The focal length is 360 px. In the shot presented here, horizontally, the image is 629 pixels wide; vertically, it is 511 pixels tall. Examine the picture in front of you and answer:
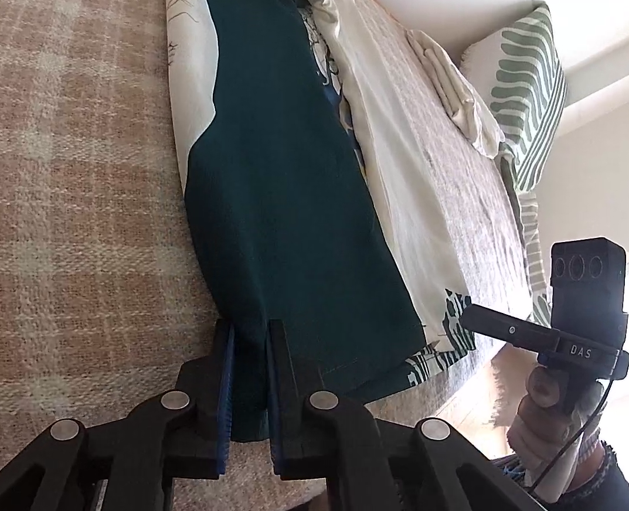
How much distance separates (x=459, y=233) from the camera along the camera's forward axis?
13.96 inches

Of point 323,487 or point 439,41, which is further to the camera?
point 439,41

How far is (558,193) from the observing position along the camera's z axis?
1.41 metres

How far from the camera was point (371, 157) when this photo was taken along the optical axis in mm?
231

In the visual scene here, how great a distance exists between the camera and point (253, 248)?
0.13 metres

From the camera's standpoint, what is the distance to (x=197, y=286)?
0.12m

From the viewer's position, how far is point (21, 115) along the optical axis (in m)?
0.08

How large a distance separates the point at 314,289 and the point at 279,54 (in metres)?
0.14

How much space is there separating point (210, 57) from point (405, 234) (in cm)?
16.4

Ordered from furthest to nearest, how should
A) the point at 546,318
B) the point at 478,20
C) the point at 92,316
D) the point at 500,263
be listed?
1. the point at 546,318
2. the point at 478,20
3. the point at 500,263
4. the point at 92,316

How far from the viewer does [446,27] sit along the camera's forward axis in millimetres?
765

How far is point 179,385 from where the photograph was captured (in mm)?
82

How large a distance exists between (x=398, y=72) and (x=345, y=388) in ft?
1.29

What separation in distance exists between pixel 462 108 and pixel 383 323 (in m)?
0.50

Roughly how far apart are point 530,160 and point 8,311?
136.4cm

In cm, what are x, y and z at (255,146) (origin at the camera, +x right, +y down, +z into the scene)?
(-2.5, -4.8, 15.2)

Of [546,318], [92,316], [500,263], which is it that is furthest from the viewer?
[546,318]

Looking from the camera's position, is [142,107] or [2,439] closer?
[2,439]

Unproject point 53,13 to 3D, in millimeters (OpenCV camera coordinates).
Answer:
(-108, -105, 97)

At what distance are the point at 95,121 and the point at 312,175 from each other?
103mm

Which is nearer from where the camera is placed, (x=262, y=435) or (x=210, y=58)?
(x=262, y=435)

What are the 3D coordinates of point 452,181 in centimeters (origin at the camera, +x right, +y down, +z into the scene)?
(16.6, -8.3, 39.7)

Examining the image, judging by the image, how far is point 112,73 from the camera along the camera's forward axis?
11.4cm
